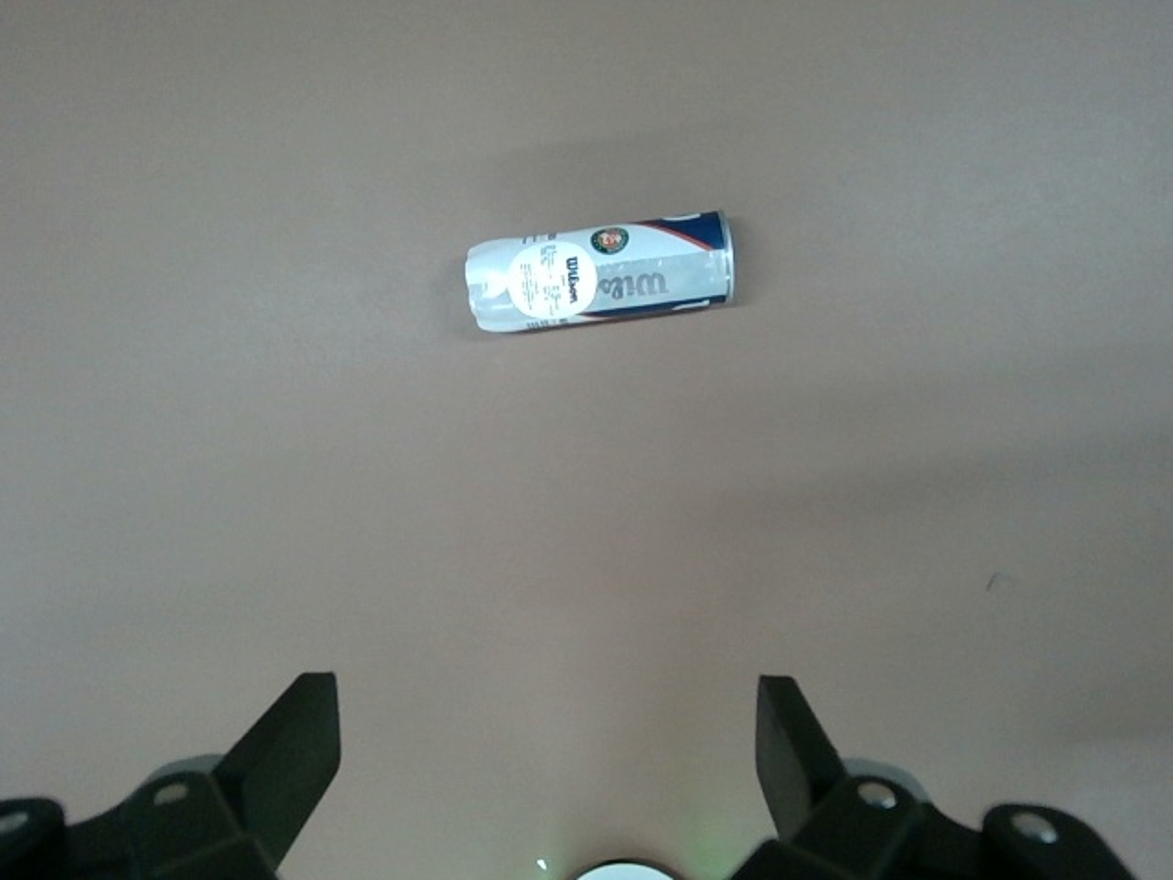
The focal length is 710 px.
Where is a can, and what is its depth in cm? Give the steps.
Pixel: (669, 264)
Opposite edges: (467, 291), (733, 256)
Size in pixels = √((733 − 467)² + (291 − 256)²) = 268 px
Real size ≈ 21.0 cm
Distance from the camera = focal length × real size ÷ size in pixels = 710 × 21.0 ÷ 268 = 55.6 cm
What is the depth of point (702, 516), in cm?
65.5
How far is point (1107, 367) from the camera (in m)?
0.62
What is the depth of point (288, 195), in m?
0.61
